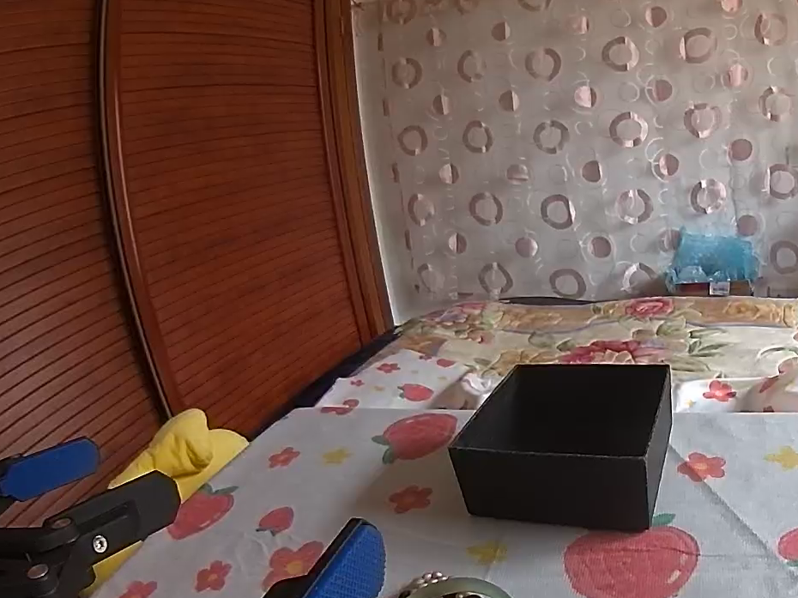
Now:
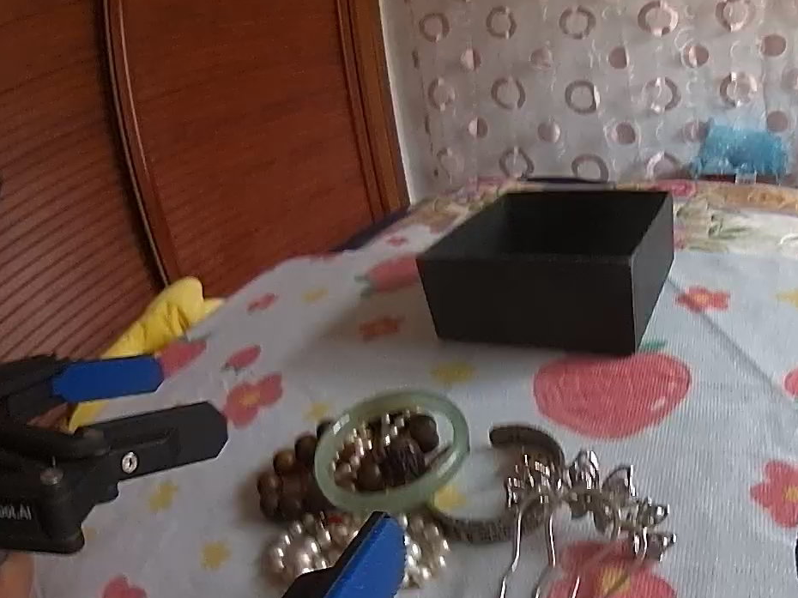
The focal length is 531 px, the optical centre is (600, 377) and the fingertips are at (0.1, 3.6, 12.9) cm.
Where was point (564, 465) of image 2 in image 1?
out of view
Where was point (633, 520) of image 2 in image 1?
out of view
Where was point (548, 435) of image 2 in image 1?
out of view
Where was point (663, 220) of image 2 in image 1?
[664, 406]
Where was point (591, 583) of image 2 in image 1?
out of view
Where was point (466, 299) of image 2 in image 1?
[496, 484]
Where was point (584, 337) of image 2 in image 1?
[604, 519]
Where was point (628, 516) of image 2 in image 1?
out of view
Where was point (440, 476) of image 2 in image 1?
out of view
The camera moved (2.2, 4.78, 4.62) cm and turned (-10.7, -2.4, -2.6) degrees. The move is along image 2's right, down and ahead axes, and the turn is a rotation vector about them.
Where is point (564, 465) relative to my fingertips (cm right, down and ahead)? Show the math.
Same point in image 1: out of view, so can't triangulate
Estimated depth ≈ 21.1 cm
Right of the camera = (x − centre x) × depth / focal length = (564 − 600) × 21.1 / 531 = -1.4 cm
Down from the camera = (y − centre y) × depth / focal length = (465 − 377) × 21.1 / 531 = 3.5 cm
From the fingertips = (right, down, depth) − fingertips = (-1.4, 3.5, 21.1) − (0.1, 3.6, 12.9) = (-1.5, -0.1, 8.2) cm
Between the fingers? no
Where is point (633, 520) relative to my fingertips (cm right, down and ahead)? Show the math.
Same point in image 1: out of view, so can't triangulate
Estimated depth ≈ 18.3 cm
Right of the camera = (x − centre x) × depth / focal length = (633 − 600) × 18.3 / 531 = 1.1 cm
Down from the camera = (y − centre y) × depth / focal length = (520 − 377) × 18.3 / 531 = 4.9 cm
From the fingertips = (right, down, depth) − fingertips = (1.1, 4.9, 18.3) − (0.1, 3.6, 12.9) = (1.0, 1.3, 5.4) cm
Between the fingers? no
